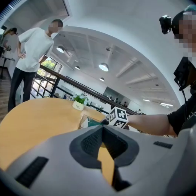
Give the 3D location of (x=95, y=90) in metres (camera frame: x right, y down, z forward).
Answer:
(-0.266, -0.719, 5.245)

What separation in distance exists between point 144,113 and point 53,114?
6.344 meters

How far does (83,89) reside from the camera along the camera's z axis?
80.6 cm

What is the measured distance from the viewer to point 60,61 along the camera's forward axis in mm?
3463

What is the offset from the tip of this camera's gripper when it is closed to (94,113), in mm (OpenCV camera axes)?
(-56, 119, 532)

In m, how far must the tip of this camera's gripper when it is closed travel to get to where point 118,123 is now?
0.148

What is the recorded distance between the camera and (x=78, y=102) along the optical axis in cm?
52.1

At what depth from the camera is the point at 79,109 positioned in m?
0.531

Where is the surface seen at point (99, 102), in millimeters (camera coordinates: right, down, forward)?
(163, 387, 5525)

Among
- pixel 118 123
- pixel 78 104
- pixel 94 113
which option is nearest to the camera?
pixel 118 123

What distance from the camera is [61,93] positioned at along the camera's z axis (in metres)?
5.379

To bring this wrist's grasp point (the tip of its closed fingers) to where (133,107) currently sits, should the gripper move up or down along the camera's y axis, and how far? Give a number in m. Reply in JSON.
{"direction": "down", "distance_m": 0.903}

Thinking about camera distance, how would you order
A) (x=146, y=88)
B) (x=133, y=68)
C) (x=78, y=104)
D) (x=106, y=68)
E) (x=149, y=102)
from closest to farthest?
(x=78, y=104) < (x=106, y=68) < (x=133, y=68) < (x=146, y=88) < (x=149, y=102)

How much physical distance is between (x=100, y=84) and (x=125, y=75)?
2.294 metres

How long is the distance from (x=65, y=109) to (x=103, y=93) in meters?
5.068

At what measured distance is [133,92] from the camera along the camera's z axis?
204.11 inches

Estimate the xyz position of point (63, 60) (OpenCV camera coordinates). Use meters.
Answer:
(-2.377, -2.563, 3.246)

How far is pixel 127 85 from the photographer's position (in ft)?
16.037

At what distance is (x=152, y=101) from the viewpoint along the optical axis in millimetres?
3925

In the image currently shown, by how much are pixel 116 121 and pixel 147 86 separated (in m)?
4.384

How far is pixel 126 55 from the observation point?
2.021 meters

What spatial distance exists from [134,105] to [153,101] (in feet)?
5.999

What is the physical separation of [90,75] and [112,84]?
2.194 meters

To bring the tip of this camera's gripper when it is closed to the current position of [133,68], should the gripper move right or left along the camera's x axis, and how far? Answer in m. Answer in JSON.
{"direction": "right", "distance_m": 1.951}

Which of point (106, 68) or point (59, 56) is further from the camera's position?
point (59, 56)

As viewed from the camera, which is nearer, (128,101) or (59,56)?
(59,56)

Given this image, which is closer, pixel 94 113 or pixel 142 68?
pixel 94 113
